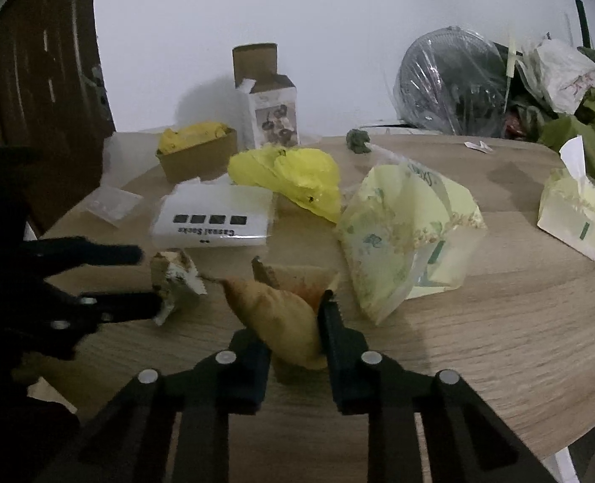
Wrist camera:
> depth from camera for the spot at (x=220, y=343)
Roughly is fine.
6 inches
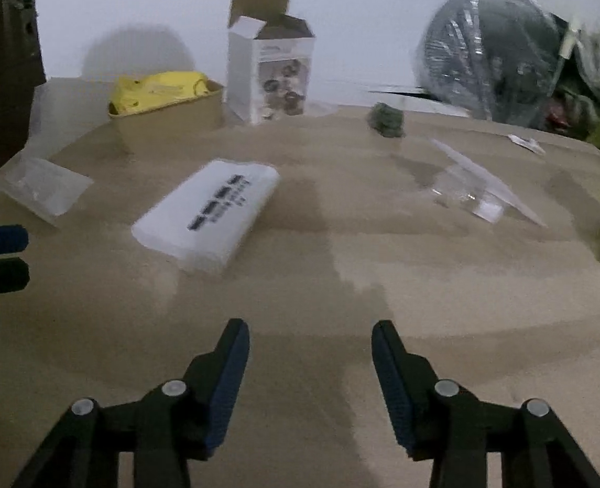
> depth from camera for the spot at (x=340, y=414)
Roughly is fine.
6 inches
